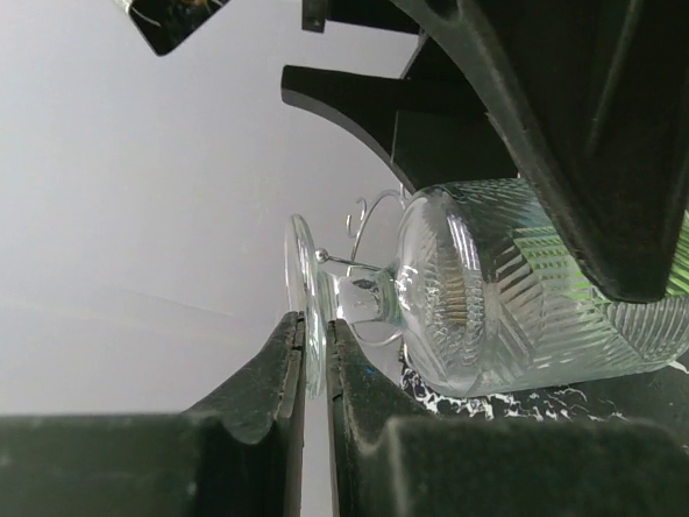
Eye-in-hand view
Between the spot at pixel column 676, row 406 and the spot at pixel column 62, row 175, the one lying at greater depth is the spot at pixel column 62, row 175.
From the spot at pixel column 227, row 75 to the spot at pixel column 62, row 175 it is 27.1 centimeters.
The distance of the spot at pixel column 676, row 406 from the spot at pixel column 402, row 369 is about 42.7 centimeters.
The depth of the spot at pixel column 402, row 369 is 82.2 centimeters.
